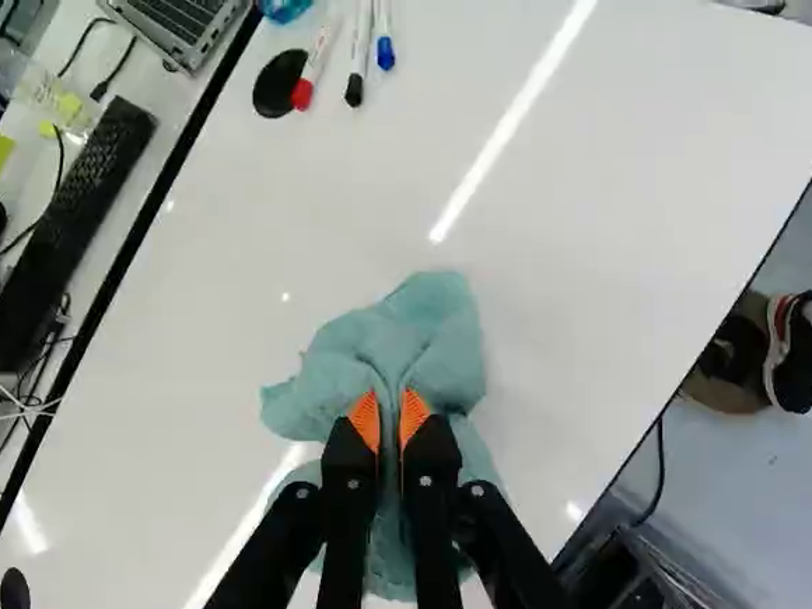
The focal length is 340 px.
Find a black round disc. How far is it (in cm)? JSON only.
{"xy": [279, 84], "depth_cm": 39.8}
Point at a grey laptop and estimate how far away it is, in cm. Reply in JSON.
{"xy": [185, 18], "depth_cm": 44.2}
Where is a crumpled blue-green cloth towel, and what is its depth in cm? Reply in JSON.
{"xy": [416, 329], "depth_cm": 20.5}
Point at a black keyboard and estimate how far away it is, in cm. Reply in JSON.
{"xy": [77, 196], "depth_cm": 47.3}
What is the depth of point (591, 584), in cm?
78.0
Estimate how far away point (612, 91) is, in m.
0.271
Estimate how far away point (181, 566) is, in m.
0.363
